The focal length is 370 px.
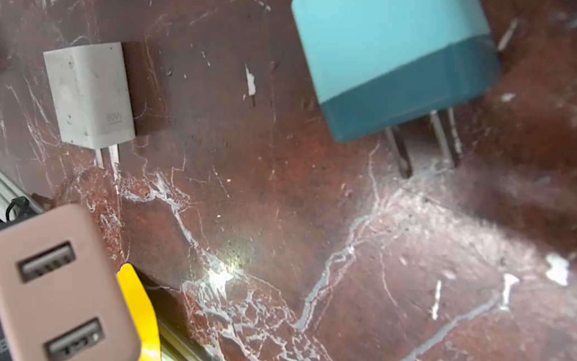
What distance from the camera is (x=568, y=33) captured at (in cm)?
11.0

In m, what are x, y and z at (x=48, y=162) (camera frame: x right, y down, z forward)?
(-0.240, -0.017, 0.333)

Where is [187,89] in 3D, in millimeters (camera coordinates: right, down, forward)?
(-54, -45, 191)

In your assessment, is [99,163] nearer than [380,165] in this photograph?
No

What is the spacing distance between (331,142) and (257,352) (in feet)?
0.425

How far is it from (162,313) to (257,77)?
0.641 ft

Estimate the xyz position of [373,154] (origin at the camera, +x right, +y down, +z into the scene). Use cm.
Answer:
(2.9, -0.9, 14.6)

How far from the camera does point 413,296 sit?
0.154 meters

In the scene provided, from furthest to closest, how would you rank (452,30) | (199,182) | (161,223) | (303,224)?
(161,223) → (199,182) → (303,224) → (452,30)

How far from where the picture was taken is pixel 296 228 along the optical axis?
0.578ft

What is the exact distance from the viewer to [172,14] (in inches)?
7.16

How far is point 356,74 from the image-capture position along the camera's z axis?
0.112 m

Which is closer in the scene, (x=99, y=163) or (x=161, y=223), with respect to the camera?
(x=161, y=223)

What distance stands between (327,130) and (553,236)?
7.2 cm

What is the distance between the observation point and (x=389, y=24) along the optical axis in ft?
0.342

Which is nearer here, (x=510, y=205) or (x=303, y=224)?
(x=510, y=205)

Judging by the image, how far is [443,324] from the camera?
0.150m

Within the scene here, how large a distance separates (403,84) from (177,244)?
177mm

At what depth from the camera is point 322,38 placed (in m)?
0.116

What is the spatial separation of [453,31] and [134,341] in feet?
0.321

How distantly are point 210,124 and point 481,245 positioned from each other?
0.121m

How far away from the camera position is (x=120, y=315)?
78mm

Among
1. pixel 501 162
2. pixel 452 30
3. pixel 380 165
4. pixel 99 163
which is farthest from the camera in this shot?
pixel 99 163
